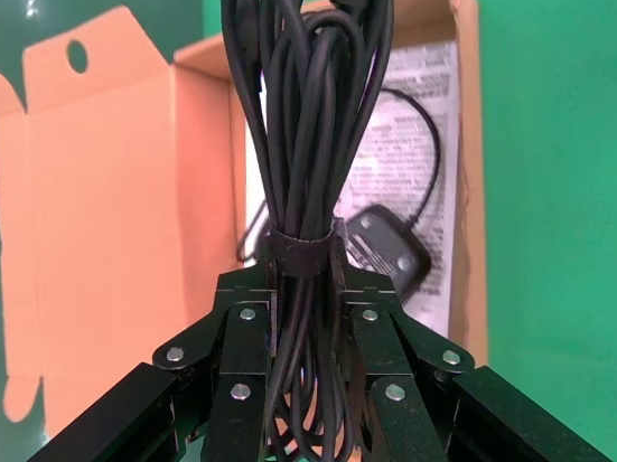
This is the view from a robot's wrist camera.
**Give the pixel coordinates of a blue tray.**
No blue tray in view

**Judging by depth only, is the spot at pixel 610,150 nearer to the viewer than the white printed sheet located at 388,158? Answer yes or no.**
Yes

